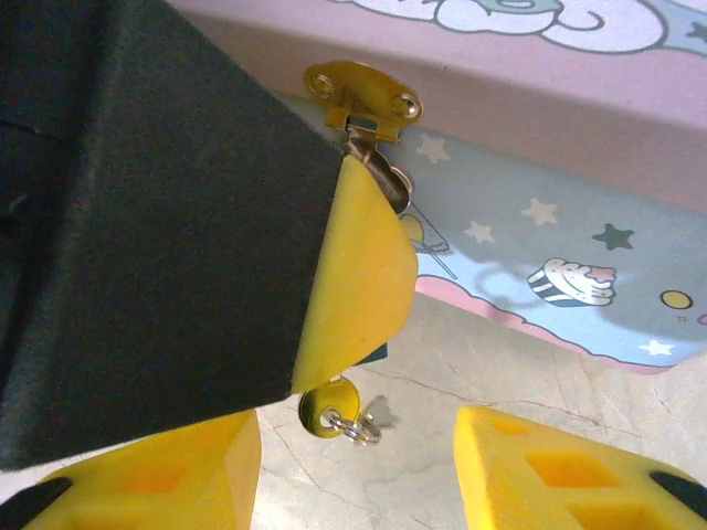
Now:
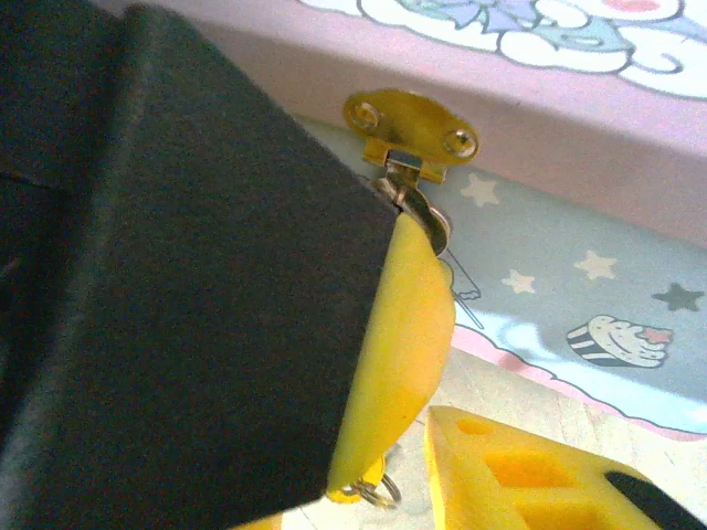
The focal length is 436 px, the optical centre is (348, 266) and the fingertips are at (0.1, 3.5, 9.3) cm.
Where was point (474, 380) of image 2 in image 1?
[470, 340]
